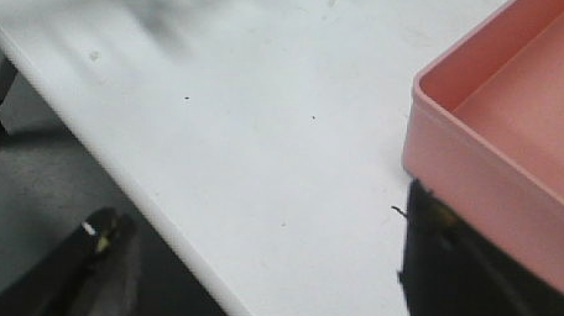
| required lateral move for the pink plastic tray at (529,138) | right |
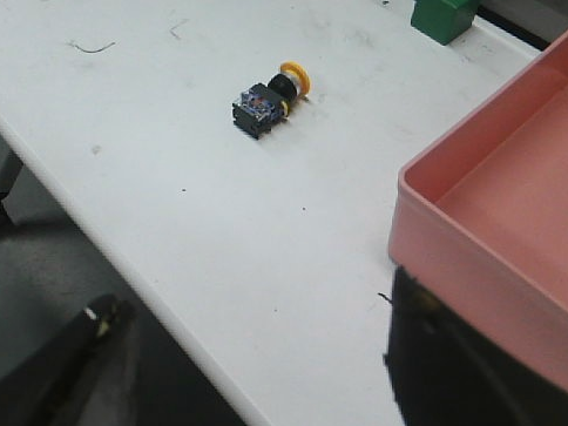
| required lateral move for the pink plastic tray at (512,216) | right |
